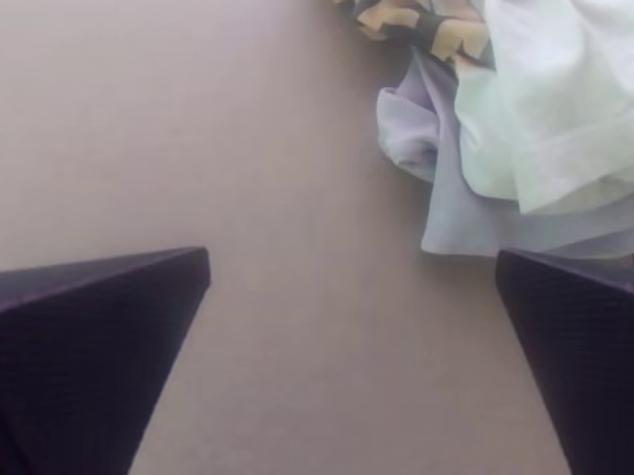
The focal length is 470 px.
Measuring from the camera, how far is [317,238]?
266 mm

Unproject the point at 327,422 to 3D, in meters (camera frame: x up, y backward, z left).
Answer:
(-0.101, -0.242, -0.004)

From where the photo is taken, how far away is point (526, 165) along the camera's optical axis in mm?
212

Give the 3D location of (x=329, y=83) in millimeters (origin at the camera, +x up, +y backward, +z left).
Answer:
(99, -291, -8)

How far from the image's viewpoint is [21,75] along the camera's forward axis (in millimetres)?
254

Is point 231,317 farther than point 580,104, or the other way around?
point 231,317

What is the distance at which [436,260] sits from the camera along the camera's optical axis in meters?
0.274

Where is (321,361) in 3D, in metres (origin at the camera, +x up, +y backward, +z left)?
(-0.068, -0.250, -0.002)

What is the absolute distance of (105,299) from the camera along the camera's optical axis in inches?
2.81

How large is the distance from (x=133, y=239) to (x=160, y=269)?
0.174 meters

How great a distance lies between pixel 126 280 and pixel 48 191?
21.0 centimetres

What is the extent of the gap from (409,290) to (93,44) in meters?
0.255

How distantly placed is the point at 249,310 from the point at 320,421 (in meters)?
0.071

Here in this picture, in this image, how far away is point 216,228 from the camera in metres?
0.257

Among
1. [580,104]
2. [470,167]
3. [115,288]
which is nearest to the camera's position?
[115,288]

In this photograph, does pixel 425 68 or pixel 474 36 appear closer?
pixel 474 36

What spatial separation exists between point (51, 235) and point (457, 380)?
0.802ft

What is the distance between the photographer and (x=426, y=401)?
0.252 meters

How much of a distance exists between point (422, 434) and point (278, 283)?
11.9 cm

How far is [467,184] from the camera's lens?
246 millimetres

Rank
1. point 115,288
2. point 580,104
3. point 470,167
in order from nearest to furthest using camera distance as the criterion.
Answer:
1. point 115,288
2. point 580,104
3. point 470,167

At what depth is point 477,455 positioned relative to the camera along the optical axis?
24.9 centimetres

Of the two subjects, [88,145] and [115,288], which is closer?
[115,288]
